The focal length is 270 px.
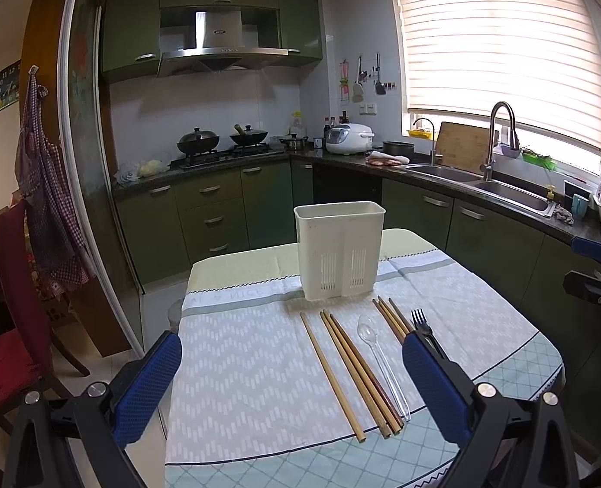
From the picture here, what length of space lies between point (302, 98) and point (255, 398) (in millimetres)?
2572

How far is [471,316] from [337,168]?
1.252m

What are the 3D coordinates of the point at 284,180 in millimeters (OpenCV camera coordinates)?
(-116, -475, 1955)

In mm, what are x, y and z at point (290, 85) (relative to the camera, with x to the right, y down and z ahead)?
(-80, -1525, 2242)

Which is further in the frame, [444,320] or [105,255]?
[105,255]

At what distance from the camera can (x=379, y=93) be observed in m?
1.672

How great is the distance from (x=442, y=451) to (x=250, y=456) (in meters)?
0.215

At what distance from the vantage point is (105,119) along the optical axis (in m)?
1.390

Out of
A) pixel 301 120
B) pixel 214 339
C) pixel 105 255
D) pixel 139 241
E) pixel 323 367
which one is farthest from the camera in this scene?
pixel 301 120

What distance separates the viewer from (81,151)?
0.833 m

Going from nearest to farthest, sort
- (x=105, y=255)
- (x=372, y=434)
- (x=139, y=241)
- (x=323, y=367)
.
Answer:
(x=372, y=434) < (x=323, y=367) < (x=105, y=255) < (x=139, y=241)

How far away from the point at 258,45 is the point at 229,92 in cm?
55.4

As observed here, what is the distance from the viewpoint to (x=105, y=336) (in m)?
1.084

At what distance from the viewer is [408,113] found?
1.583 meters

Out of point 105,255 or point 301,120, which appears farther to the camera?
point 301,120

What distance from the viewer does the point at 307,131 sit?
2372mm

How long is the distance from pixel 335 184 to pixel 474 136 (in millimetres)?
909

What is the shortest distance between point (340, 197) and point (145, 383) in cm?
155.5

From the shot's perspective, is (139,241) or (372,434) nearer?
(372,434)

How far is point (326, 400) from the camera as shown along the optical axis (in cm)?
28.3

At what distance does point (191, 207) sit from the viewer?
1.659 m

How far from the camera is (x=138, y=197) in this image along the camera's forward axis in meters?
1.439

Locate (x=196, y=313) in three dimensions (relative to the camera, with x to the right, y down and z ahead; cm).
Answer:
(-18.6, 12.4, 44.1)
